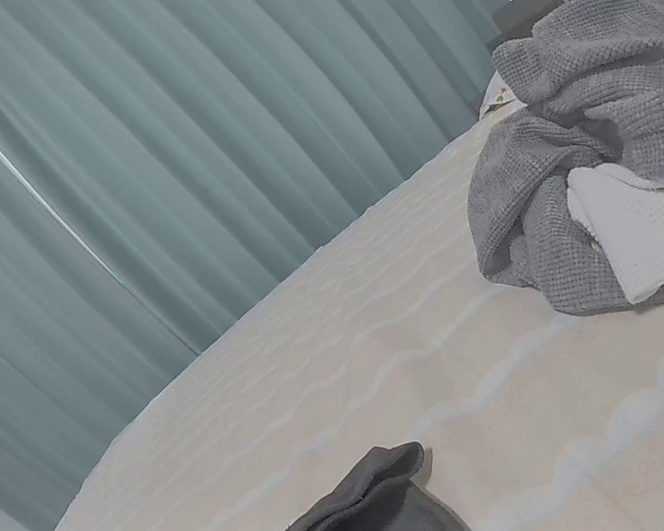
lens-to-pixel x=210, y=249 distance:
139 cm
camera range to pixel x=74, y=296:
139 cm
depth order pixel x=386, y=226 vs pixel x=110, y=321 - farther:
Pixel x=110, y=321
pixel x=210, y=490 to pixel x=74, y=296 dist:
140 cm
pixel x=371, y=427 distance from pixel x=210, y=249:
127 cm
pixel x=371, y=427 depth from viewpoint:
22 cm
